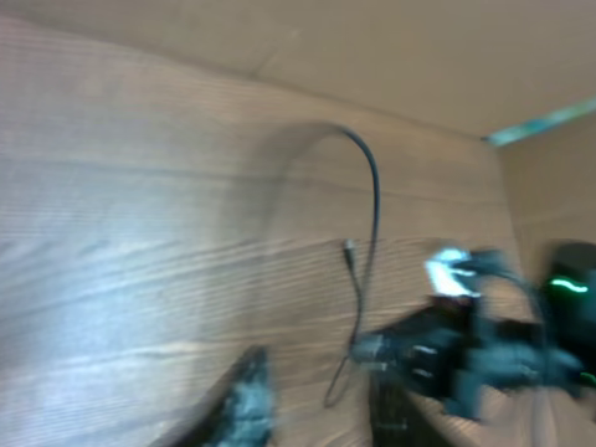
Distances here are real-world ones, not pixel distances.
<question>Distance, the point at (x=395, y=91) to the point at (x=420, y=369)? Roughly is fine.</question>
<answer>21 in</answer>
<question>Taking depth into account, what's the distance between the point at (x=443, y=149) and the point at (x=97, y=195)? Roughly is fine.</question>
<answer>29 in</answer>
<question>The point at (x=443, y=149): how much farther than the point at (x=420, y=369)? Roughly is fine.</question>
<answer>23 in</answer>
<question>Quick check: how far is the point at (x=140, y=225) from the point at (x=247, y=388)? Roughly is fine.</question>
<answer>18 in</answer>
